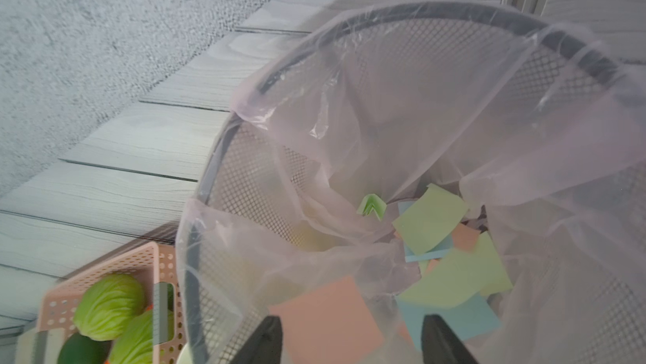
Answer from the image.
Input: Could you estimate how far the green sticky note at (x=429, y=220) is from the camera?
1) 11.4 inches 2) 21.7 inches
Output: 1
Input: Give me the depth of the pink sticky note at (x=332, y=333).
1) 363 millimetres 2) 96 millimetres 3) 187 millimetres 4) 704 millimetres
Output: 3
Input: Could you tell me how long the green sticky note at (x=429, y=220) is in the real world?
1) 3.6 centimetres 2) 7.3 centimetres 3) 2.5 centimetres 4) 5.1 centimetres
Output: 2
